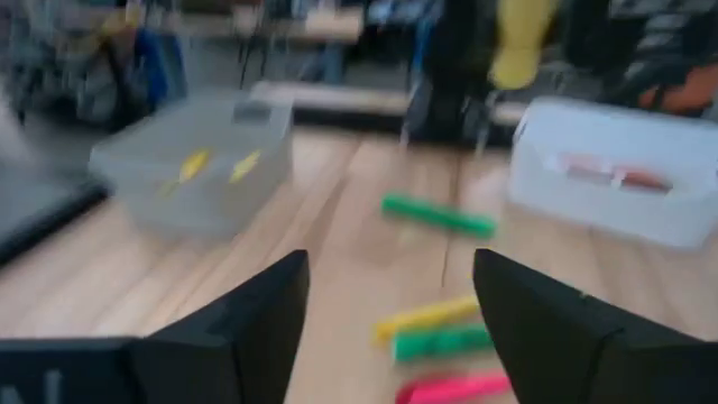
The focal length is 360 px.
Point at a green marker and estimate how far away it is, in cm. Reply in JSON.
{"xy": [399, 205], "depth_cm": 39.0}
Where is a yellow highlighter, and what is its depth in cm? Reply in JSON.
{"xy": [447, 312], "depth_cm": 28.0}
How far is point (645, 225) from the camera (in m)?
0.344
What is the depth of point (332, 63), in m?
2.144
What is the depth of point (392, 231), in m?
0.373
